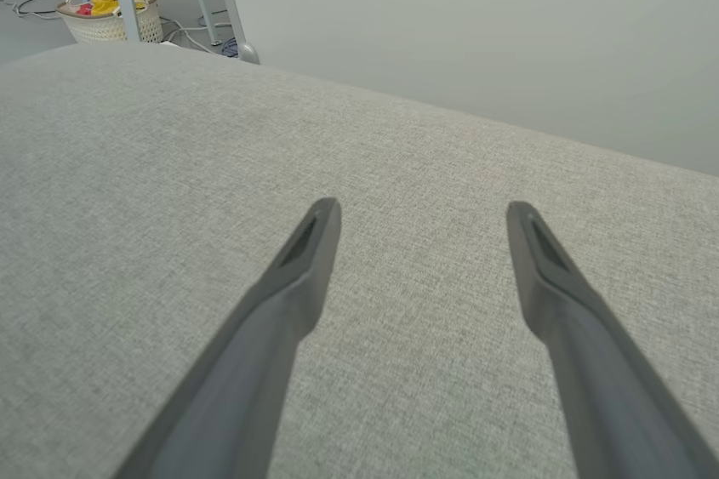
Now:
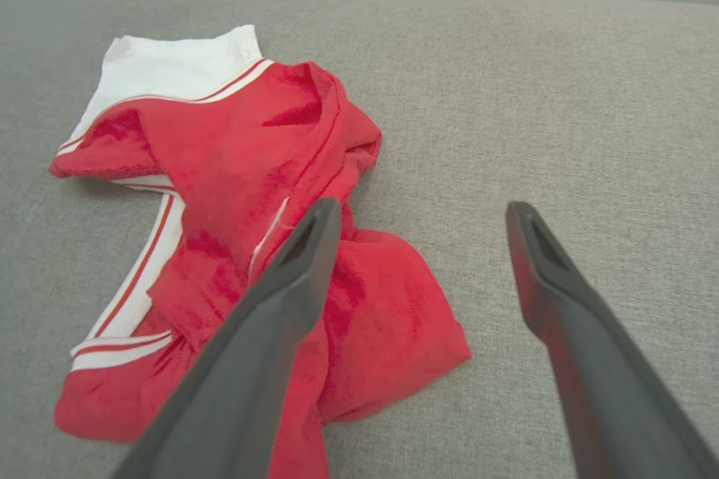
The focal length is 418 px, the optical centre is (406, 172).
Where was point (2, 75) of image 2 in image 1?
[6, 162]
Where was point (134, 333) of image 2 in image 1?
out of view
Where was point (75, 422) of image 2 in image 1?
out of view
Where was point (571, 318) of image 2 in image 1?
on the gripper
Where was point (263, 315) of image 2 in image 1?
on the gripper
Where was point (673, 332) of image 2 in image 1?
out of view
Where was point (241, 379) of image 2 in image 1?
on the gripper
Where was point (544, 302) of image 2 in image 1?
on the gripper
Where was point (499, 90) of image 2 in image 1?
out of view
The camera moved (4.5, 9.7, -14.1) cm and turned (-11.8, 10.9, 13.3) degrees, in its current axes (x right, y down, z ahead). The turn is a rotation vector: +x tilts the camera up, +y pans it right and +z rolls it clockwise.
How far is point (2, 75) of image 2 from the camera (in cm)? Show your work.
Match in image 1: (6, 162)
Lens distortion: too large to triangulate
Depth ≈ 35.6 cm
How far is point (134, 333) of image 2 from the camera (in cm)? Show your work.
Match in image 1: out of view, so can't triangulate
Depth ≈ 21.3 cm
